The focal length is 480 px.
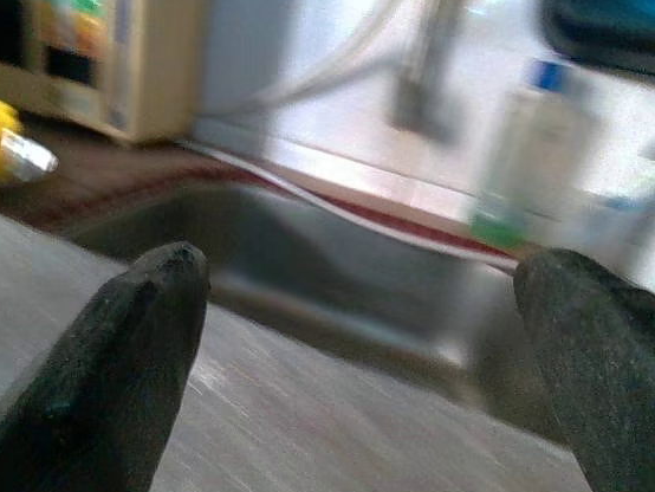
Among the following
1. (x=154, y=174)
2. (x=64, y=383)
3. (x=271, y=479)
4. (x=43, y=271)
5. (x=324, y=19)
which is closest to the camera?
(x=64, y=383)

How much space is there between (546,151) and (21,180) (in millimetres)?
476

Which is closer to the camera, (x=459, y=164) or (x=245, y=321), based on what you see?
(x=245, y=321)

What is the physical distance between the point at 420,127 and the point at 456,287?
197mm

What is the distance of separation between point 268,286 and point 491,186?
28.2 cm

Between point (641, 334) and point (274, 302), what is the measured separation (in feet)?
1.734

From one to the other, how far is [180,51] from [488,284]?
16.72 inches

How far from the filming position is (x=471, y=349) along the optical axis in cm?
52.3

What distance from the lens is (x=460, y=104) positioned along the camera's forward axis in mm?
553

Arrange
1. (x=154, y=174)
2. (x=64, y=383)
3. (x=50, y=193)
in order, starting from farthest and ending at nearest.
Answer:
(x=154, y=174) → (x=50, y=193) → (x=64, y=383)

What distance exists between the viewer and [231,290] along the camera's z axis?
22.95 inches

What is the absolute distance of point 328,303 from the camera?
1.889 ft

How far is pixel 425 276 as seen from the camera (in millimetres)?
530

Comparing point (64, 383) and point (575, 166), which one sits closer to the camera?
point (64, 383)

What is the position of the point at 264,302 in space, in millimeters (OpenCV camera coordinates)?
(-77, 68, 583)

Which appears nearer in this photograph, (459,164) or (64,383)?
(64,383)

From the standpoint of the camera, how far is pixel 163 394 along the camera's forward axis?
77mm

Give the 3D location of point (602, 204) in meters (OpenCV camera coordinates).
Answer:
(0.277, -0.043, 0.486)

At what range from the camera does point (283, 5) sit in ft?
1.867

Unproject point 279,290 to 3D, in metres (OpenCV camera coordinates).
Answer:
(-0.058, 0.053, 0.586)

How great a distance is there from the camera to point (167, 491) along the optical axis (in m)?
0.147

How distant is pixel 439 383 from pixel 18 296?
431 millimetres

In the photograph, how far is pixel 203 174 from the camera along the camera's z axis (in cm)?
54.6
